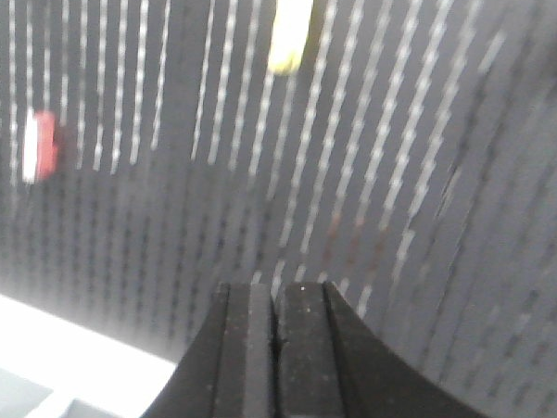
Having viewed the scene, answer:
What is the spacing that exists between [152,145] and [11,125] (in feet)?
0.429

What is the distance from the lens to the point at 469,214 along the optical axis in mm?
285

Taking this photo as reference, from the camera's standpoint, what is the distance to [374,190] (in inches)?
11.81

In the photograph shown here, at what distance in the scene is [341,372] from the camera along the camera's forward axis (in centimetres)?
7.8

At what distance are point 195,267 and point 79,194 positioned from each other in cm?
11.5

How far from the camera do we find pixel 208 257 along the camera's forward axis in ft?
1.164

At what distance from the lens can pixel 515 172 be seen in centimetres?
27.1

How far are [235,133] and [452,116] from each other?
141 mm

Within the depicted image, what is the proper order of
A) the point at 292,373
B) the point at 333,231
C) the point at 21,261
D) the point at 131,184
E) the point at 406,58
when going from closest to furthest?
the point at 292,373 → the point at 406,58 → the point at 333,231 → the point at 131,184 → the point at 21,261

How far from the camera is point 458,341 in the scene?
309mm

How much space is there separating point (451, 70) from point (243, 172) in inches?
5.88

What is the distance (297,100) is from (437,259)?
0.138 metres

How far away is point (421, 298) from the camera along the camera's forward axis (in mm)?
308

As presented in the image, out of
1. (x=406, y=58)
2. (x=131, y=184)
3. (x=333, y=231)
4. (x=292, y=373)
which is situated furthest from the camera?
(x=131, y=184)

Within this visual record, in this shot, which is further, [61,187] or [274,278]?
[61,187]

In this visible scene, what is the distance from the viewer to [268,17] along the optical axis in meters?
0.291

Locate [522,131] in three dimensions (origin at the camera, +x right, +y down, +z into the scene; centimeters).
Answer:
(14.0, -4.5, 26.4)

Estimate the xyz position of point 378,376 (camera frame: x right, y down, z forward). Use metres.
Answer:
(0.016, 0.026, 0.073)

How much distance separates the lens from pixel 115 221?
373mm

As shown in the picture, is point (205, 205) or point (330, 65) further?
point (205, 205)

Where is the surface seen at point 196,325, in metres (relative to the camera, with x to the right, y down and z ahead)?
(-0.066, 0.095, 0.375)

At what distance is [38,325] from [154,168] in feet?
0.646
